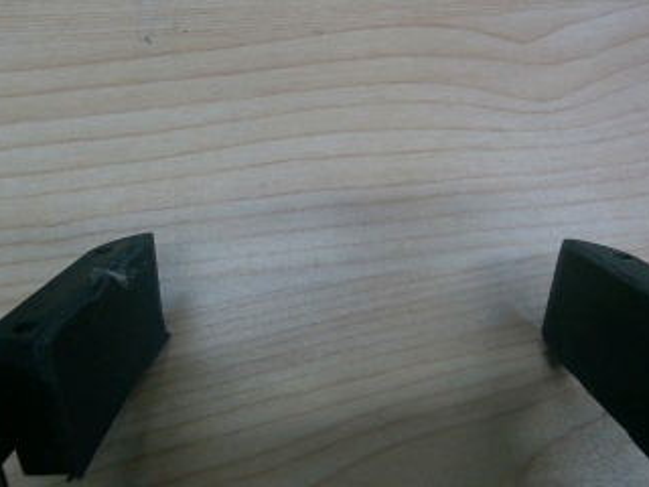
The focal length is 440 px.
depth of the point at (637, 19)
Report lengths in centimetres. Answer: 14.9 centimetres.
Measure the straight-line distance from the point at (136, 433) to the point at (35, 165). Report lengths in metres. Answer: Looks like 0.077 metres.
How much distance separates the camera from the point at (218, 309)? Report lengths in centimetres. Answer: Estimated at 10.1 centimetres.
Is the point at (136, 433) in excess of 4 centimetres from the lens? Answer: yes
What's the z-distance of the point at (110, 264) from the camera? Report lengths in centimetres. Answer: The point at (110, 264) sits about 7.4 centimetres away.
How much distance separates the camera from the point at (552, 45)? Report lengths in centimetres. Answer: Depth: 14.3 centimetres.
